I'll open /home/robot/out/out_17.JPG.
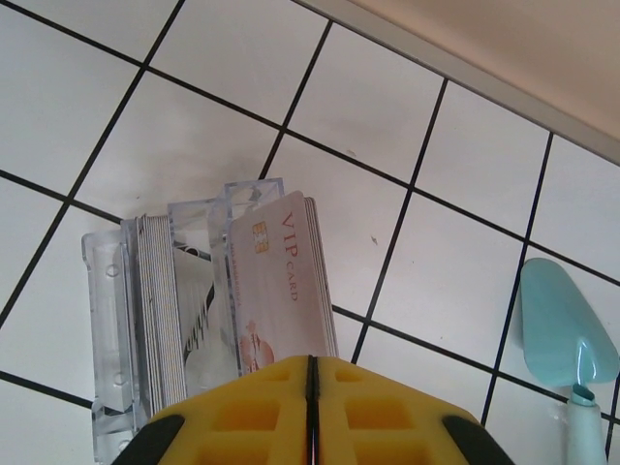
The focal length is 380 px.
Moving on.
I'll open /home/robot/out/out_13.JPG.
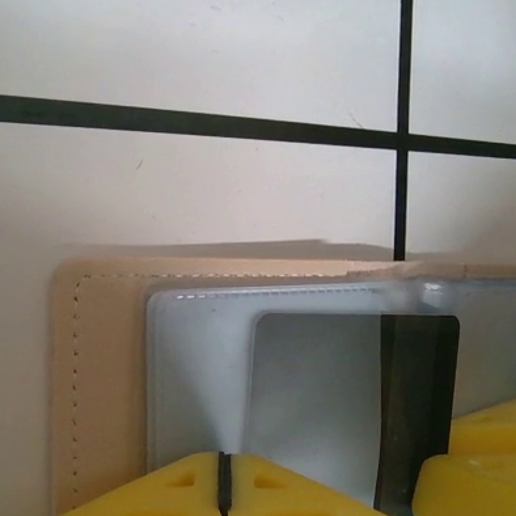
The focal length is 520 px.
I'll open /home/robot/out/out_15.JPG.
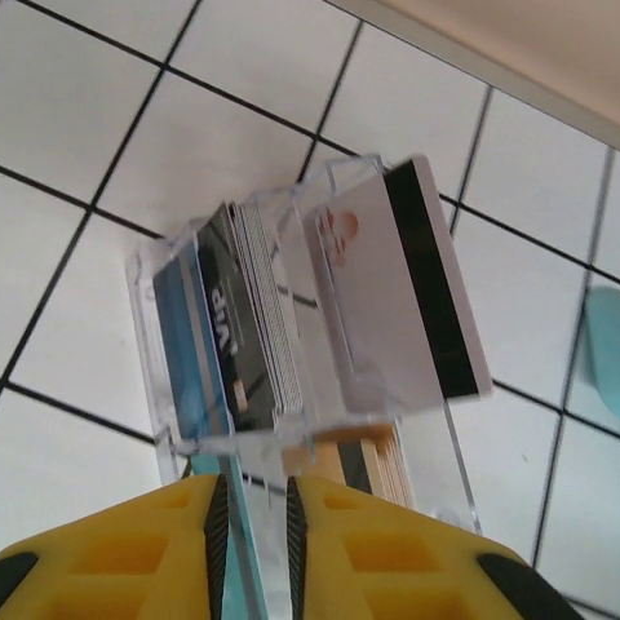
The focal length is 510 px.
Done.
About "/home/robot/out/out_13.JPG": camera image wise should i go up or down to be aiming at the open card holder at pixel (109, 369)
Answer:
Up.
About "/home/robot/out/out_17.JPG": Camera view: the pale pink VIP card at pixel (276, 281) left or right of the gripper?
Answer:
Left.
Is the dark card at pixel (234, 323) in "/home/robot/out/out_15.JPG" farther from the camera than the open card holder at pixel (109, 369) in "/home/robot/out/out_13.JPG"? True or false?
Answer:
True.
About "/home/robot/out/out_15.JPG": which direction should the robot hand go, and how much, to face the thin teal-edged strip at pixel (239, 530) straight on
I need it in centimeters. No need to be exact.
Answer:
Left: 1 centimetre / down: 10 centimetres.
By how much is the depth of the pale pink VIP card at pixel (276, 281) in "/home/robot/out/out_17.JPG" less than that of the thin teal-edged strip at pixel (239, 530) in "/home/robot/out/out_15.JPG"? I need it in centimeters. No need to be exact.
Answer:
7 centimetres.
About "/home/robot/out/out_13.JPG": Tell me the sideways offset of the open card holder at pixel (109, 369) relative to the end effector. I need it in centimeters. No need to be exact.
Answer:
Left: 2 centimetres.
